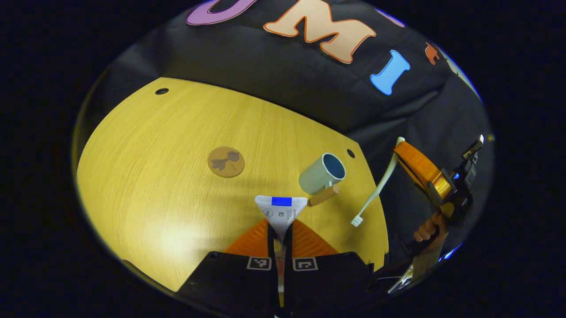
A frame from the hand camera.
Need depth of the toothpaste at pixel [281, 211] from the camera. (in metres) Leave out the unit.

0.124

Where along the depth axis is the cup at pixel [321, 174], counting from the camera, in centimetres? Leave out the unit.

26.9

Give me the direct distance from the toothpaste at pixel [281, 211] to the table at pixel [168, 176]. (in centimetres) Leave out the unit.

22.4

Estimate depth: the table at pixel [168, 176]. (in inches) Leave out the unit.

7.8

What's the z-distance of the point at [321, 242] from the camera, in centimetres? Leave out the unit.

9.1

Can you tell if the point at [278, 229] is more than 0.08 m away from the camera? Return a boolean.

true

